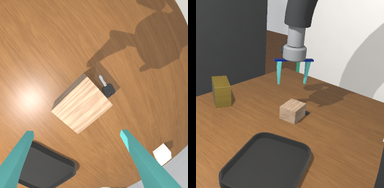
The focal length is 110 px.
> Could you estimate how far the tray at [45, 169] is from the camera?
10.0 inches
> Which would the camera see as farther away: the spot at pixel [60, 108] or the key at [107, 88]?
the key at [107, 88]
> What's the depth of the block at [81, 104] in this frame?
6.6 inches
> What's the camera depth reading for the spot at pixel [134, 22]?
7.5 inches
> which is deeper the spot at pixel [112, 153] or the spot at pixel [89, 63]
the spot at pixel [112, 153]
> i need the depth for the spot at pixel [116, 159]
11.2 inches
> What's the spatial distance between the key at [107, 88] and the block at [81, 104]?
2.8 inches
